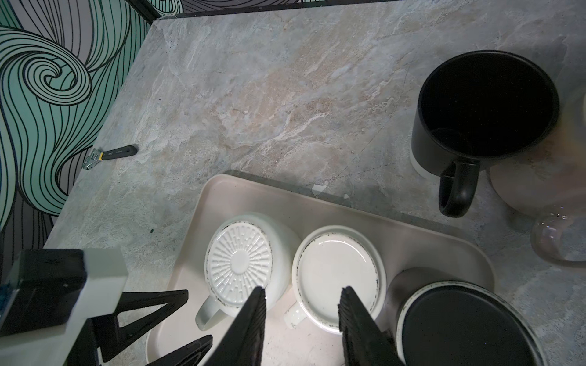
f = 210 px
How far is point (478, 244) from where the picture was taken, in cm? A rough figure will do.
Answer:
22 cm
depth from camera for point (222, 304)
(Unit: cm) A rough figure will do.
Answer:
19 cm
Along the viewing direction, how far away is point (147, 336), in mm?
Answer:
293 mm
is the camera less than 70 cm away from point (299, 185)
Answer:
yep
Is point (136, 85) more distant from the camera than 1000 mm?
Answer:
nope
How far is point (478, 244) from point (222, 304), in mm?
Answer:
265 mm
